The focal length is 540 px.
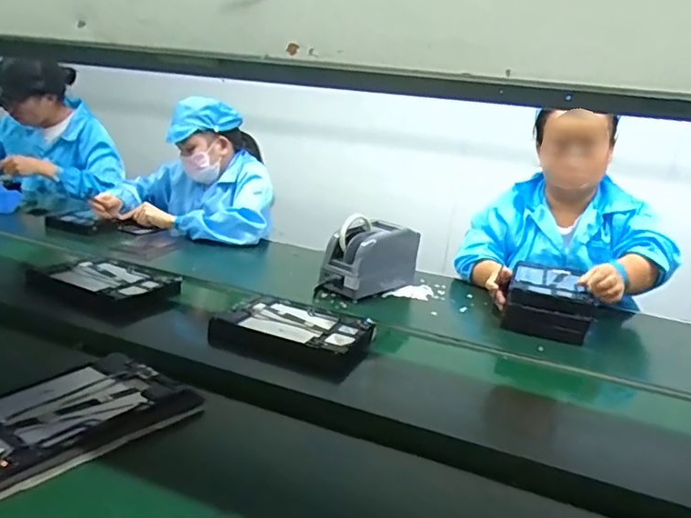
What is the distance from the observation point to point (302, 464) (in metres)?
0.768

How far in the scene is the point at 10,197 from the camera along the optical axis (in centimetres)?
166.8

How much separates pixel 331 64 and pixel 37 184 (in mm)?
2009

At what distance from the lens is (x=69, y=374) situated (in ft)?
2.365

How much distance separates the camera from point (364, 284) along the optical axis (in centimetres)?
110.9

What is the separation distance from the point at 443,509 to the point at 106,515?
523 mm

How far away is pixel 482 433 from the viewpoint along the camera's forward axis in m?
1.388

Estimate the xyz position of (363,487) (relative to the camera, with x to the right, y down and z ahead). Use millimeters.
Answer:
(27, 341, 810)

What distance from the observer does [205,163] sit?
5.079 ft

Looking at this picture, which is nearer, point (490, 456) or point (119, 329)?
point (490, 456)

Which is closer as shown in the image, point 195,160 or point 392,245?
point 392,245

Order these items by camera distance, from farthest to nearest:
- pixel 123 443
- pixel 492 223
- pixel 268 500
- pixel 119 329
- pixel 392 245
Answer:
pixel 492 223, pixel 392 245, pixel 119 329, pixel 268 500, pixel 123 443

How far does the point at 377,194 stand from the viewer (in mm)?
2344

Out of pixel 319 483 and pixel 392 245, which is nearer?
pixel 319 483

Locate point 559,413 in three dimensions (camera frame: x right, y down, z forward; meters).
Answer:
(0.544, 0.391, 1.356)

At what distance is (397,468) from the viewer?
82.2cm

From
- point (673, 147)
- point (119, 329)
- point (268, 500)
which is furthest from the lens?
point (673, 147)

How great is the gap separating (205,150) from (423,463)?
107.8cm

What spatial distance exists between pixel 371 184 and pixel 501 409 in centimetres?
123.9

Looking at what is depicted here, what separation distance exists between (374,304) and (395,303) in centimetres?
6.7

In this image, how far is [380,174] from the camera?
2.333 metres

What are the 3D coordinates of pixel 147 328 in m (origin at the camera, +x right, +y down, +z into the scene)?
(-0.364, 0.129, 1.020)

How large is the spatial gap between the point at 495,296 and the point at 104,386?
0.724m
